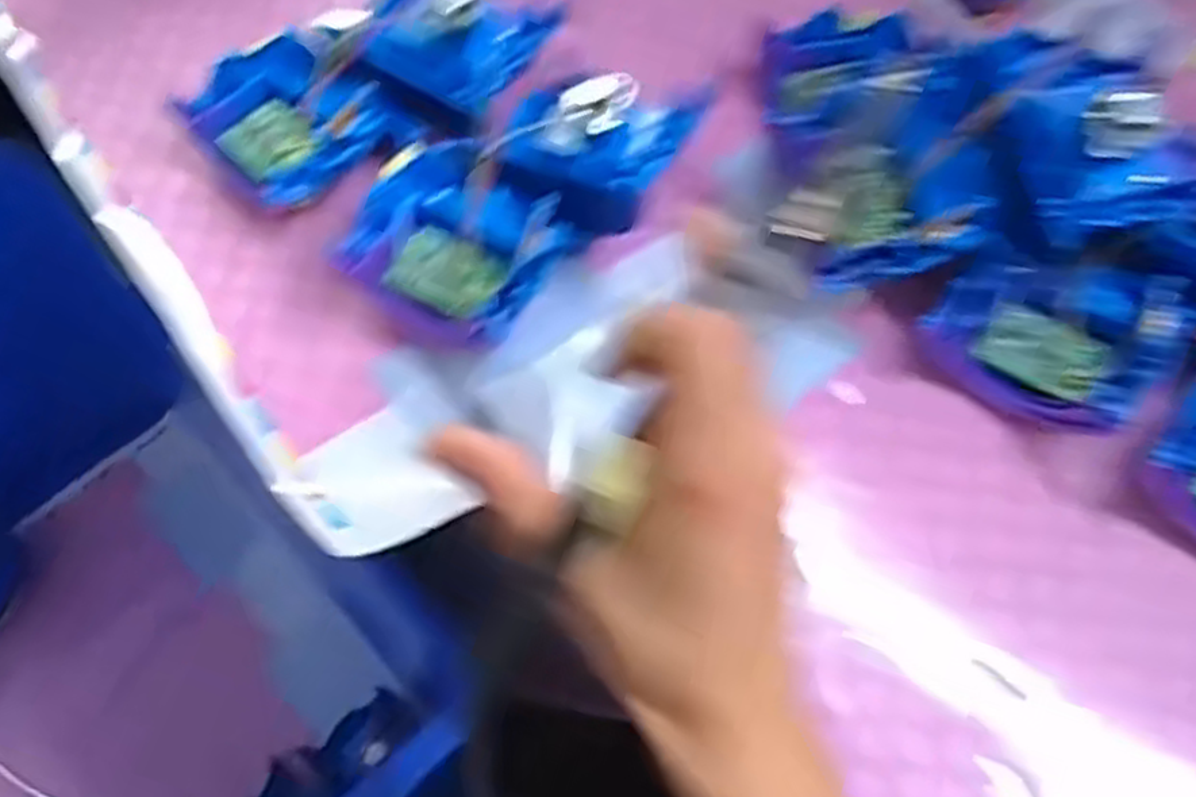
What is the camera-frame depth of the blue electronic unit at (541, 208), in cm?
43.2
